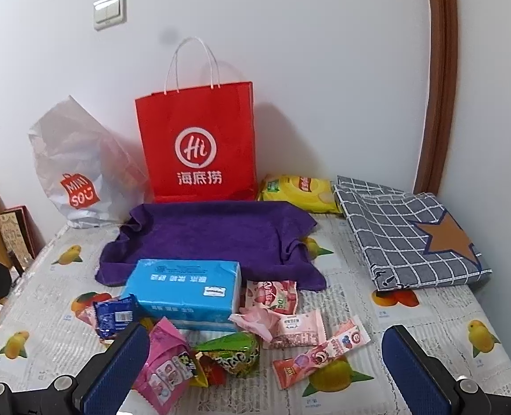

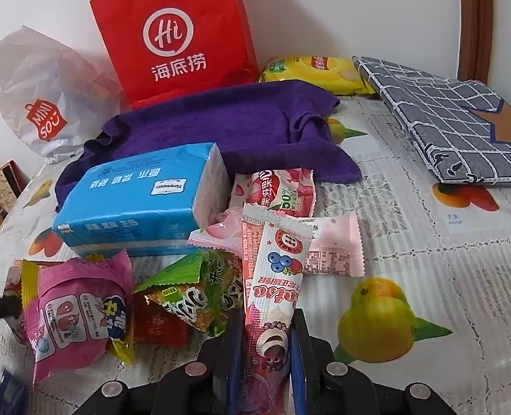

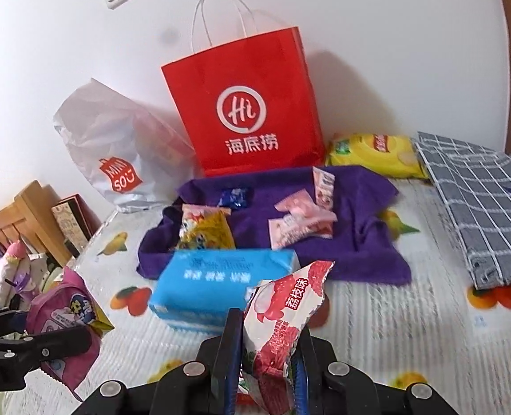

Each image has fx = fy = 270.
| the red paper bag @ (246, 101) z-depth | 42.3 centimeters |
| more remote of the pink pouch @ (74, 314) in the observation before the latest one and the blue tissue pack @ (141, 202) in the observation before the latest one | the blue tissue pack |
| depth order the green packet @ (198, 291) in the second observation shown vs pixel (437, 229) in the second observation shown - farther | pixel (437, 229) in the second observation shown |
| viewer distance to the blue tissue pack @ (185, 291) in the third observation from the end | 32.2 centimeters |
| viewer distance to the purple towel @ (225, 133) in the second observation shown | 36.0 centimeters |
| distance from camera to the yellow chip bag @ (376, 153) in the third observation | 44.2 centimeters |
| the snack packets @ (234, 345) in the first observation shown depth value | 25.2 centimeters |
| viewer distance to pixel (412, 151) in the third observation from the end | 64.7 centimeters |
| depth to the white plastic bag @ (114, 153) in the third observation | 47.4 centimeters |
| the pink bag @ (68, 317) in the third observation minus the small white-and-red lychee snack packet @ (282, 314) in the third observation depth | 5.1 centimeters |
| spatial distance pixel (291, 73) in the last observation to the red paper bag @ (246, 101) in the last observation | 8.7 centimeters |
